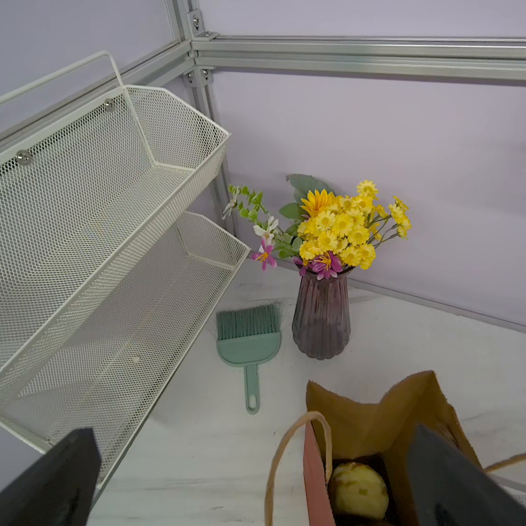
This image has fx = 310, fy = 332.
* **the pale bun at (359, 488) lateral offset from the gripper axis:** Right by 10.7 centimeters.
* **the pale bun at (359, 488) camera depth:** 35.3 centimeters.
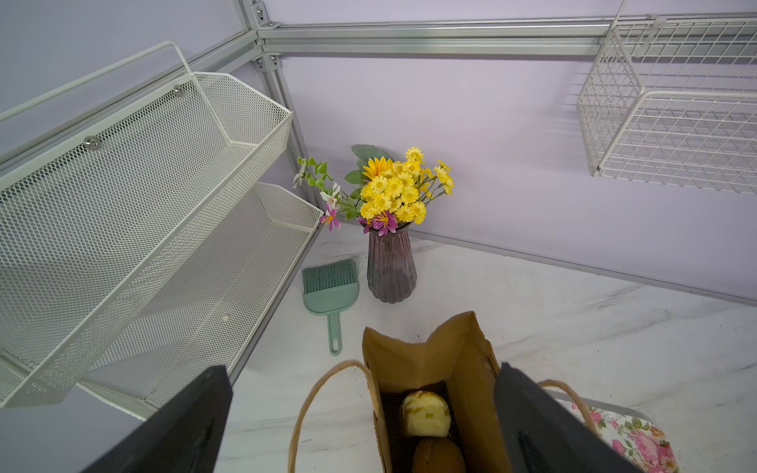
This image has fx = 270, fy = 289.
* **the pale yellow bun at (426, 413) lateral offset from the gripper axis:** Right by 7.2 centimeters.
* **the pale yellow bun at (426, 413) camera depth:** 35.0 centimeters.
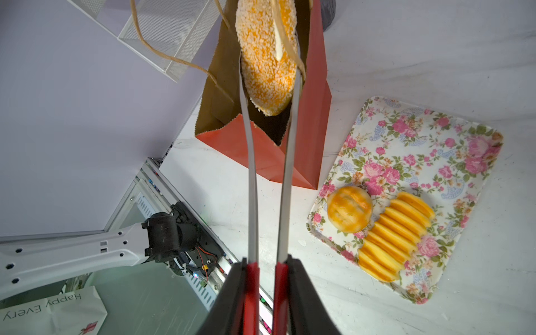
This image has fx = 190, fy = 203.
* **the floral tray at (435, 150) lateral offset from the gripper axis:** Right by 30.6 centimeters.
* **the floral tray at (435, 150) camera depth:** 33.8 centimeters.
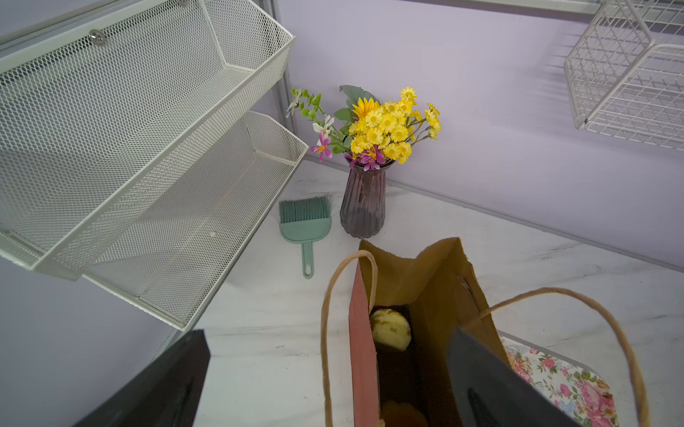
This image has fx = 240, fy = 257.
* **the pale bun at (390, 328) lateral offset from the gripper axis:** Right by 8.2 centimeters.
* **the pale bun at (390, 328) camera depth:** 36.3 centimeters.
